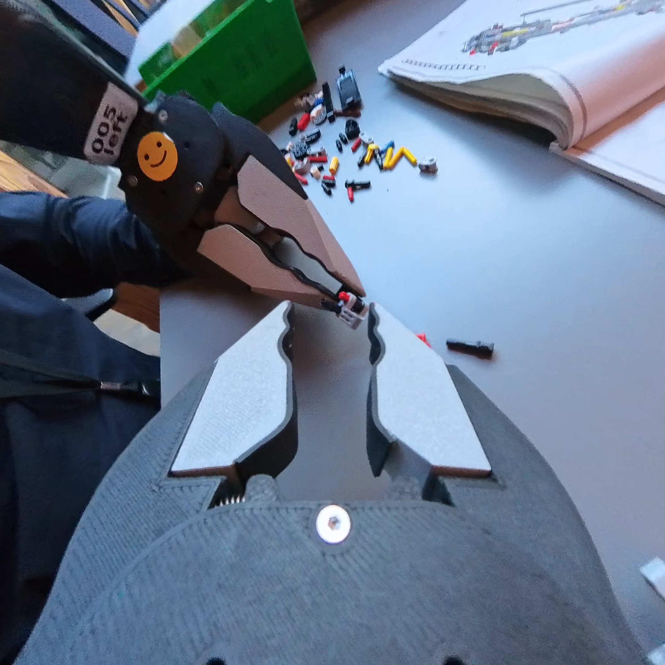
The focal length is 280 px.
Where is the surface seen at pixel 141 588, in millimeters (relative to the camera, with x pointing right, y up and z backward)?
(-29, -39, -42)

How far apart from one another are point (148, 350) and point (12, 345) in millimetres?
1521

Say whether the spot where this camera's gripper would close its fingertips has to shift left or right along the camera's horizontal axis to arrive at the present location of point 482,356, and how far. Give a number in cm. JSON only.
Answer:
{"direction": "right", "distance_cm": 8.5}

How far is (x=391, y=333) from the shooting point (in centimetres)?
10.9

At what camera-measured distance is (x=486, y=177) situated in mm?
207

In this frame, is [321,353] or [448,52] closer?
[321,353]

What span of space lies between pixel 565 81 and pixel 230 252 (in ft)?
0.735

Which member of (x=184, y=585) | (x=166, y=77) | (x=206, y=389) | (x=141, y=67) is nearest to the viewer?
(x=184, y=585)

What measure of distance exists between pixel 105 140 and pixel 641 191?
292 mm

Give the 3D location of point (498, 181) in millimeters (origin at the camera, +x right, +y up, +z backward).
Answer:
(120, 109, -200)

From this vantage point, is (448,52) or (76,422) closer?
(76,422)

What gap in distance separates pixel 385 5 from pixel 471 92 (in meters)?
0.345

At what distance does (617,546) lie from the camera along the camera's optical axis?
108mm

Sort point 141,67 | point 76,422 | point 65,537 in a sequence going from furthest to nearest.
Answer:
point 141,67 → point 76,422 → point 65,537

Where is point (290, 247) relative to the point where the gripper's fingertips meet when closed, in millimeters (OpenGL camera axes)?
(-40, 68, -117)

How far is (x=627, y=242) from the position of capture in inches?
5.89

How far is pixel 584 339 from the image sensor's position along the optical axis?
5.51 inches

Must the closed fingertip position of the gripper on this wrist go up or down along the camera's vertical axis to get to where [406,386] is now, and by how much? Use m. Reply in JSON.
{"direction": "down", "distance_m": 0.030}

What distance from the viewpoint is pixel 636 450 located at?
4.57 inches

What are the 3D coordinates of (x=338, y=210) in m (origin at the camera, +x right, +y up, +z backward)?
(0.006, 0.115, -0.262)

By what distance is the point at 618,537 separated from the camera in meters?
0.108

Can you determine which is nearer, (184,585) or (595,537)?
(184,585)

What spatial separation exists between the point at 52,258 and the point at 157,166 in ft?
0.767

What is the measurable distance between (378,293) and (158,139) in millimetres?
163

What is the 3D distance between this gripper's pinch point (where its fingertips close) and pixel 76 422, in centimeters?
23.0

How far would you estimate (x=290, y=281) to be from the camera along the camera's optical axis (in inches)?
6.55

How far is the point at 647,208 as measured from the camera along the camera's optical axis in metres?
0.153
